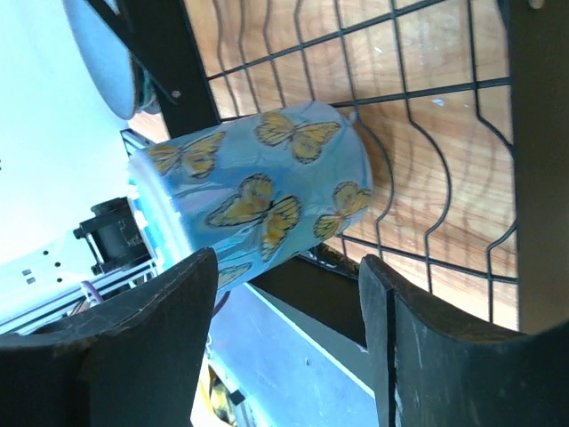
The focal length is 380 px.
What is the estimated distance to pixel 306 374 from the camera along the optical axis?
47.6 cm

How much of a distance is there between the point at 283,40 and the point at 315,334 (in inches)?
11.47

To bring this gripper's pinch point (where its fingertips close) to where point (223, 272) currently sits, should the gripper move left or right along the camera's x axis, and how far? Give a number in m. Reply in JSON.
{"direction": "left", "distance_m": 0.029}

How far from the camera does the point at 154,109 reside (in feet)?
1.568

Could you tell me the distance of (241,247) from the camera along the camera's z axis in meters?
0.180

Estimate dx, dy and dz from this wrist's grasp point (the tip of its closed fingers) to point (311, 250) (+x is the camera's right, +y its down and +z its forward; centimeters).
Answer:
(2.3, 1.5, 18.0)

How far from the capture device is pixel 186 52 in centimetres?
32.2

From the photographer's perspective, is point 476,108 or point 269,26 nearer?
point 476,108

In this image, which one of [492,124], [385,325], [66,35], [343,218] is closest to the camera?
[385,325]

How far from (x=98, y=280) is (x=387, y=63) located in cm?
41.0

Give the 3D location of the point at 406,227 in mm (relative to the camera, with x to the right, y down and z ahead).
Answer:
(80, 9, 244)

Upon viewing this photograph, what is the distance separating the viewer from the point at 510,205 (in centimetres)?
18.2

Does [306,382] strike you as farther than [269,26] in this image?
Yes

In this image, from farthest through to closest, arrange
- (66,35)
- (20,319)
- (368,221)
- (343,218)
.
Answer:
(66,35), (20,319), (368,221), (343,218)

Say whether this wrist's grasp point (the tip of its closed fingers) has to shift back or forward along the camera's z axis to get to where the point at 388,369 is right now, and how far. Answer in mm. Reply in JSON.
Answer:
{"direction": "back", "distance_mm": 53}

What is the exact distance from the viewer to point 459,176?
0.198 m

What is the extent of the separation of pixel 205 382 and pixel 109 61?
1.005m

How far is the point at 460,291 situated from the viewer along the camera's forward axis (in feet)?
0.751

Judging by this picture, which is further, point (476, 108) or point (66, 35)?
point (66, 35)

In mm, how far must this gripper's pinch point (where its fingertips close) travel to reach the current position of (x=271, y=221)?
39

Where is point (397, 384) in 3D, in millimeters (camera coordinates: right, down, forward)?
(26, 40, 87)

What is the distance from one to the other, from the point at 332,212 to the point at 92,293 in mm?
359

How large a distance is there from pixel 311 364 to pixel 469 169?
332 millimetres

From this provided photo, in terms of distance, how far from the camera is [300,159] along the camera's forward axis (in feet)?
0.640

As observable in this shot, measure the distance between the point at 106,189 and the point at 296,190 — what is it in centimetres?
69.2

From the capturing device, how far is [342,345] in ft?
1.215

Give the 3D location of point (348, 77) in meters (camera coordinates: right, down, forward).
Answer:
(0.040, -0.084, 0.234)
